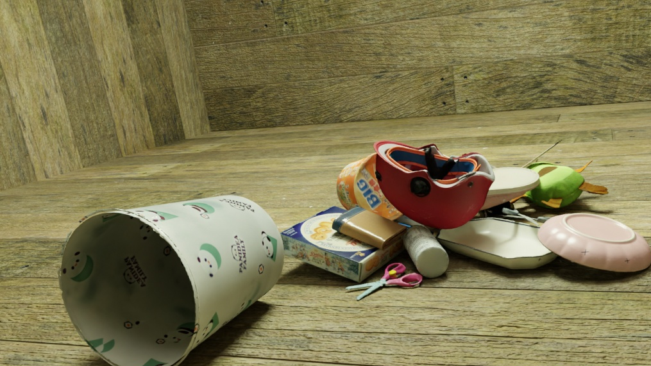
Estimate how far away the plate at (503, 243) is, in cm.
109.4
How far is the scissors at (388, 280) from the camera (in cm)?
99.8
